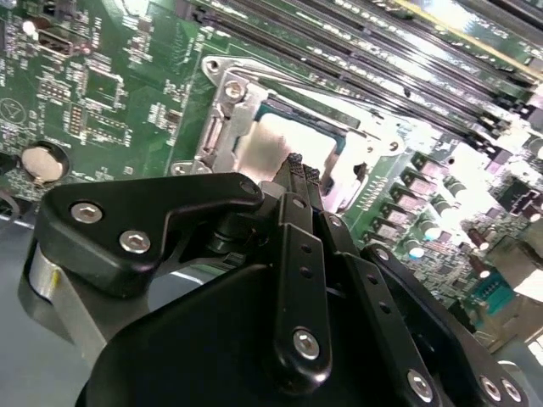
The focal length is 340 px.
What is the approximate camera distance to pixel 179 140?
16.8cm

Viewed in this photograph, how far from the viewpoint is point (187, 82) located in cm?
15.4

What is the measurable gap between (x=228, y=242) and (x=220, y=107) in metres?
0.073

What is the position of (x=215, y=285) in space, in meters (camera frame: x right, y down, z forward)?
(-0.012, 0.019, 0.076)

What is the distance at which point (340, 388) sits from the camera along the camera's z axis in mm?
65

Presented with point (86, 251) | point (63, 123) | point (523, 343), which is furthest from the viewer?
point (523, 343)

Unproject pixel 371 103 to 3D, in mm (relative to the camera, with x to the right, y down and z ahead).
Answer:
(47, -46, 155)

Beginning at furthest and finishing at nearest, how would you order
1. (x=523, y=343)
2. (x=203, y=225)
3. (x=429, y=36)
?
1. (x=523, y=343)
2. (x=429, y=36)
3. (x=203, y=225)

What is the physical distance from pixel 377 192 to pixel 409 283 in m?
0.080

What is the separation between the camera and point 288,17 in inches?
5.36

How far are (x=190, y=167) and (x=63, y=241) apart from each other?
111mm

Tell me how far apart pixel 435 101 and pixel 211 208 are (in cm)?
11.8

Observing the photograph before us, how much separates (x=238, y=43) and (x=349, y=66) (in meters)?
0.049

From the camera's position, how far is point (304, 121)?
0.156 meters

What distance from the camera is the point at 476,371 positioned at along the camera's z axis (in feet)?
0.262

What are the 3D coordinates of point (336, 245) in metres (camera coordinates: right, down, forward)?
(0.021, 0.014, 0.107)

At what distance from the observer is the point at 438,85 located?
5.87 inches

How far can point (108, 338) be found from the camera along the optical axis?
62 mm

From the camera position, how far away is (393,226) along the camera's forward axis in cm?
18.4

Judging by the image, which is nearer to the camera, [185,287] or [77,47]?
[77,47]

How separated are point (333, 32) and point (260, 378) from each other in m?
0.132

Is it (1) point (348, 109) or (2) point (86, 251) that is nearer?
(2) point (86, 251)

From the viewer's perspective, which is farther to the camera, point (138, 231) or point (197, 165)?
point (197, 165)
